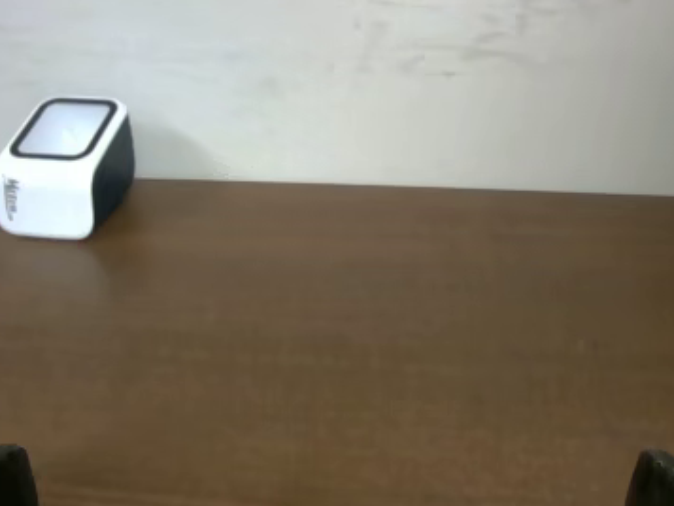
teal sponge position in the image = not found
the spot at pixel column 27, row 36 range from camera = 58 cm
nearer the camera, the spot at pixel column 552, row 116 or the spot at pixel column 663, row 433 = the spot at pixel column 663, row 433
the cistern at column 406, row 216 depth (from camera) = no cistern in this image
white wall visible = yes
